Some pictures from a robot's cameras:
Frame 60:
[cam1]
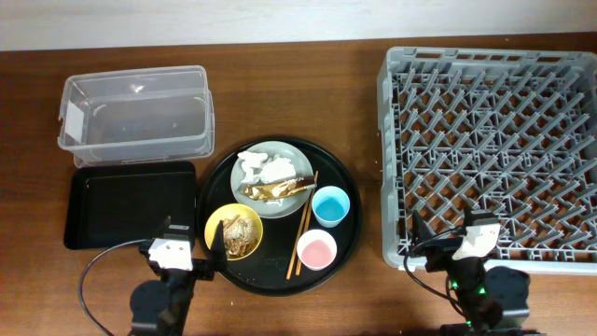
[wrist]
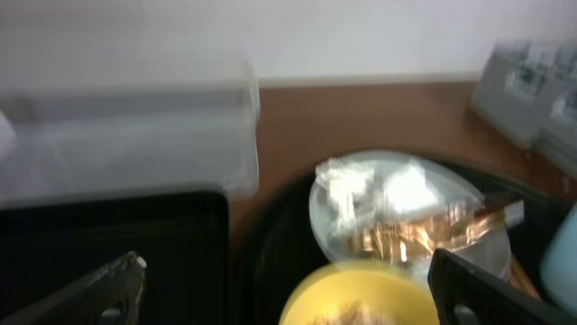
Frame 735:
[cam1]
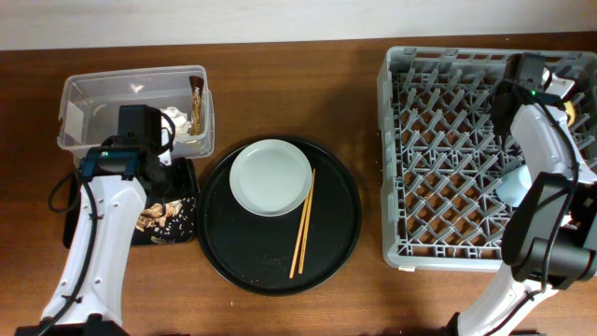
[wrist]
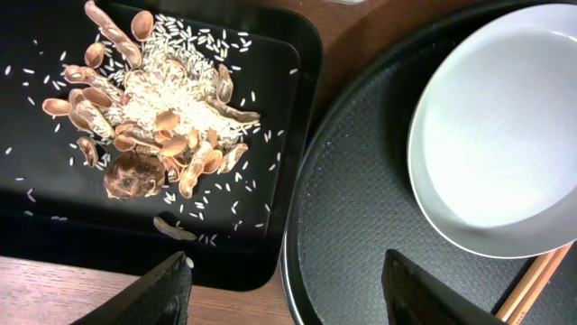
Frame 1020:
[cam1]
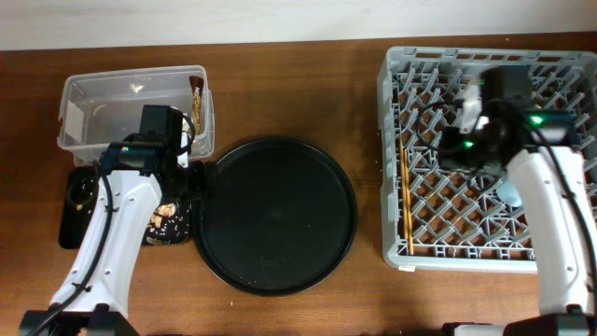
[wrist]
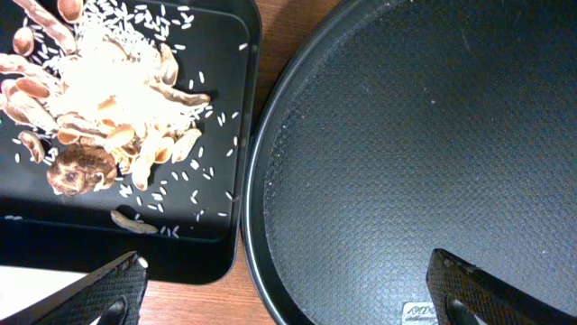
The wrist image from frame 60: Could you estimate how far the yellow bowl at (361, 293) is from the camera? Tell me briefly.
Looks like 0.216 m.
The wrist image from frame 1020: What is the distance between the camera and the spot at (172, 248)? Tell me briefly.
Around 0.221 m.
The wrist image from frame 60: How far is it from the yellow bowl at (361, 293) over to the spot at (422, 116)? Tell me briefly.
Just about 0.379 m.
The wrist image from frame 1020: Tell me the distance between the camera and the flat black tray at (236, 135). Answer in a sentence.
The camera is 0.209 m from the flat black tray at (236, 135).
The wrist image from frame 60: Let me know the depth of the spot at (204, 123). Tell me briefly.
It's roughly 0.460 m from the lens.
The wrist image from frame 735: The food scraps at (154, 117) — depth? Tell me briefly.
It's 0.205 m away.
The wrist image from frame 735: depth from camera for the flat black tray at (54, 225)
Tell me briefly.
Somewhere near 0.224 m.
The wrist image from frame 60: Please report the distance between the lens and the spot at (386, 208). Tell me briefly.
Its depth is about 0.325 m.
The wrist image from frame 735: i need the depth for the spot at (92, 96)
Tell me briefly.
It's about 0.202 m away.
